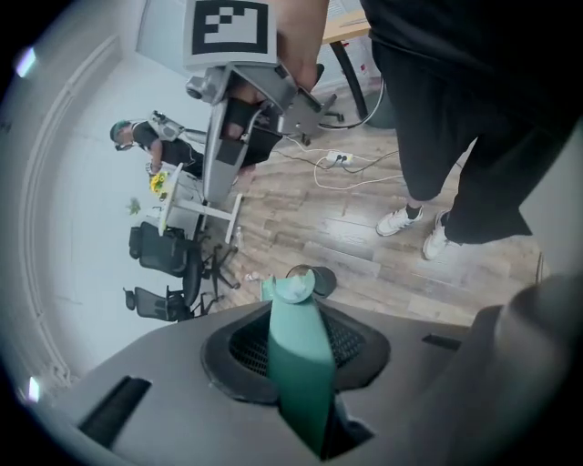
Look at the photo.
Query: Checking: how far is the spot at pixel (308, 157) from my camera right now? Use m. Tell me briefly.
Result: From the viewpoint of this photo, the spot at pixel (308, 157) is 1.112m away.
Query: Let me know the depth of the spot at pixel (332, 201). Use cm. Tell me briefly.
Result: In this image, the depth of the spot at pixel (332, 201) is roughly 91.8cm.
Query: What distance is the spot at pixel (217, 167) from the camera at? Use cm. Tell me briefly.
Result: The spot at pixel (217, 167) has a depth from the camera of 10.9cm.
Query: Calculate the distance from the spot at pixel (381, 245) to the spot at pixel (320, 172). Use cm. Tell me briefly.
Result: Between the spot at pixel (381, 245) and the spot at pixel (320, 172), the distance is 69.2cm.
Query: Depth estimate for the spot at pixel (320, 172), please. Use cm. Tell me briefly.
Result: Looking through the camera, the spot at pixel (320, 172) is about 101.3cm away.
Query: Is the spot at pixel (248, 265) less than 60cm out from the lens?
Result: No
